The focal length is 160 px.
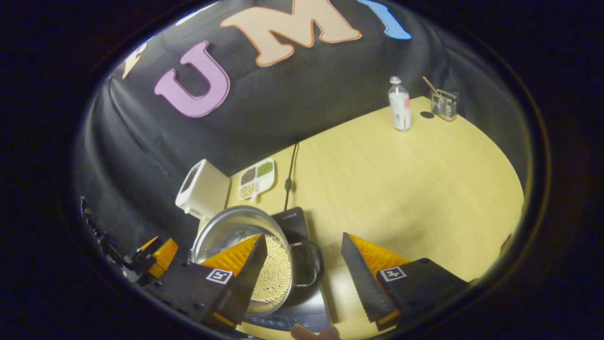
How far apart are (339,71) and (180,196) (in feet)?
2.254

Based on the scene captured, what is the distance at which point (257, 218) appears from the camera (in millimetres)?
258

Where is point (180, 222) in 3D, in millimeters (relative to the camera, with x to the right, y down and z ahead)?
(-619, 294, 543)

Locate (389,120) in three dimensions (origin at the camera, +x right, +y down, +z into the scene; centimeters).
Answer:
(30.7, -19.8, 44.5)

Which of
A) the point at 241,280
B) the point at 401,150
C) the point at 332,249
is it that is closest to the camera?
the point at 241,280

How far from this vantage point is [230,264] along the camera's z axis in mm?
81

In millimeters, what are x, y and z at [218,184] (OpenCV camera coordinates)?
(-320, 62, 518)

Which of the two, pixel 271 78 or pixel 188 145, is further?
pixel 188 145

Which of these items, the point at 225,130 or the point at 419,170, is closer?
the point at 419,170

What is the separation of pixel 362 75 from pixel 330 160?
0.357 metres

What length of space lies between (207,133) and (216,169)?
16.9cm

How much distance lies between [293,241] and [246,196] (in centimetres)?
27.2

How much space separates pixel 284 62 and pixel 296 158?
36.5 cm

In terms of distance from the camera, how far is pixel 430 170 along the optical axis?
0.274m

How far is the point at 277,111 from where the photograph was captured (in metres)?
0.476

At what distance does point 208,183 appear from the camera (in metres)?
0.468

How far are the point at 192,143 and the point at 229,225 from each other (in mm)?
386

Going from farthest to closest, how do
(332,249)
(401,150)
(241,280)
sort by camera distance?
(401,150), (332,249), (241,280)

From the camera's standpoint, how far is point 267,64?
33.8cm

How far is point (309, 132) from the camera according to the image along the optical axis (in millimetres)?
558

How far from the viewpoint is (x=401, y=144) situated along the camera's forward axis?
14.31 inches

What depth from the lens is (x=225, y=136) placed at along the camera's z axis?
51.2cm

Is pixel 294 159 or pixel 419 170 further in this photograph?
pixel 294 159
